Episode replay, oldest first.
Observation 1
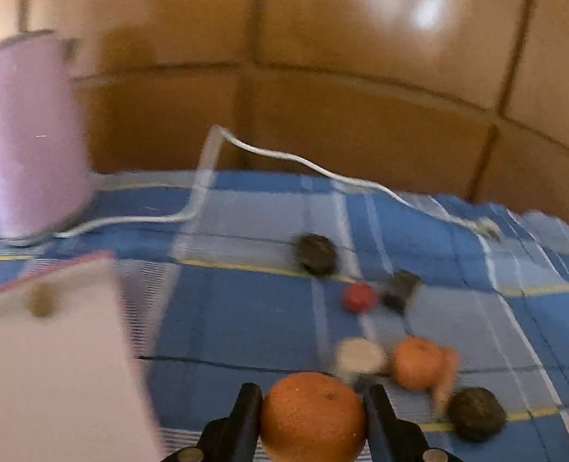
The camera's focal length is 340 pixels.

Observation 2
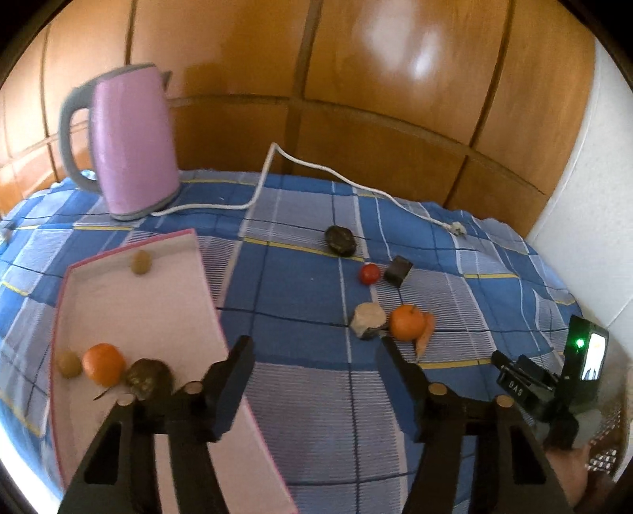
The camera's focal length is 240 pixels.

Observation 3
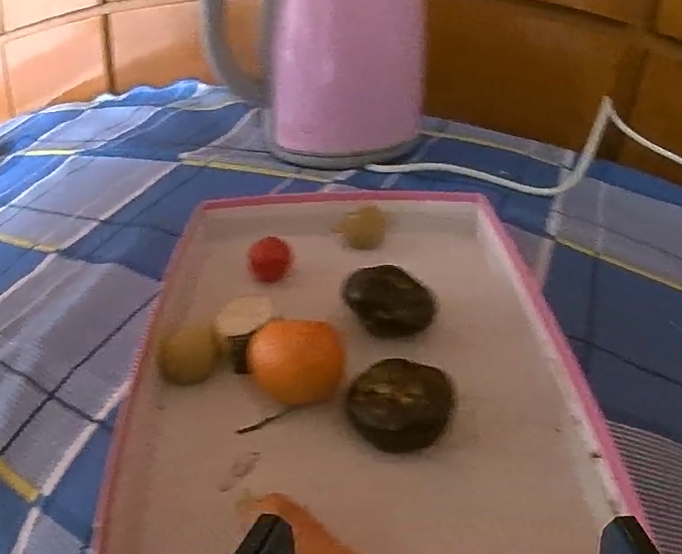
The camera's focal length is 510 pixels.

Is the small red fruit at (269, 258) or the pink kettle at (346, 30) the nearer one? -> The small red fruit
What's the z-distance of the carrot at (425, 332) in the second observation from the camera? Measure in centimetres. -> 24.3 cm
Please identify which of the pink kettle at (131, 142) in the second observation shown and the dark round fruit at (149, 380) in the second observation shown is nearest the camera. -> The dark round fruit
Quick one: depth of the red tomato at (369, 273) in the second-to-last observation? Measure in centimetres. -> 29.0 cm
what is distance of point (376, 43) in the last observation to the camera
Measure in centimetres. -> 39.2 cm
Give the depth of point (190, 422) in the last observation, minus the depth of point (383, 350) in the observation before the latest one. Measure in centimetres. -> 11.5 cm
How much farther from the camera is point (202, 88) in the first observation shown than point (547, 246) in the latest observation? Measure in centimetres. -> 9.4 cm
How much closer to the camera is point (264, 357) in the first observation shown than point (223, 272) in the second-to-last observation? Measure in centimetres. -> 4.0 cm
